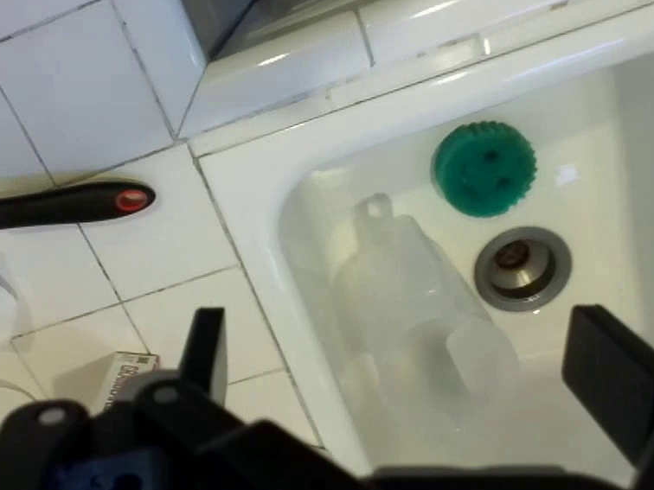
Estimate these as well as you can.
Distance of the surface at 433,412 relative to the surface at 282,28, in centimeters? Roughly 50.9 centimeters.
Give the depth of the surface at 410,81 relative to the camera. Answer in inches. Approximately 18.2 inches.
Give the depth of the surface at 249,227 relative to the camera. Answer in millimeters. It's roughly 511 millimeters from the lens.
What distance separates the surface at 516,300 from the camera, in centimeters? The camera is 76.8 centimeters from the surface at 516,300.
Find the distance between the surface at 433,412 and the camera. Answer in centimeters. 78.7 centimeters or so.
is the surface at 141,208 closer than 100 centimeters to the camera Yes.
